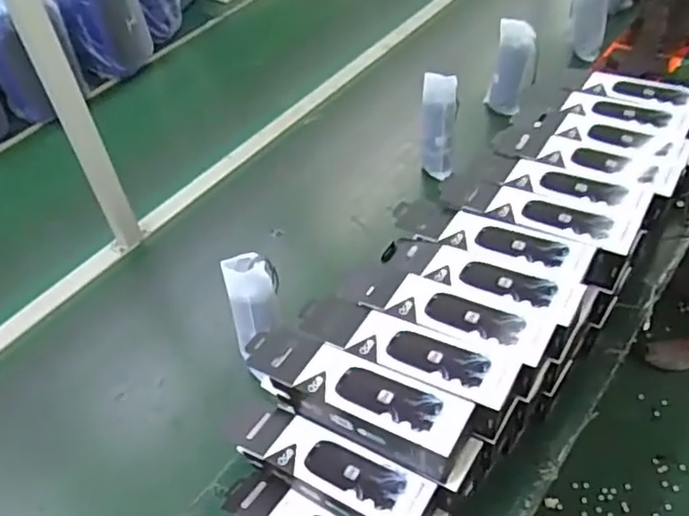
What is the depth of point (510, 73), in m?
1.37
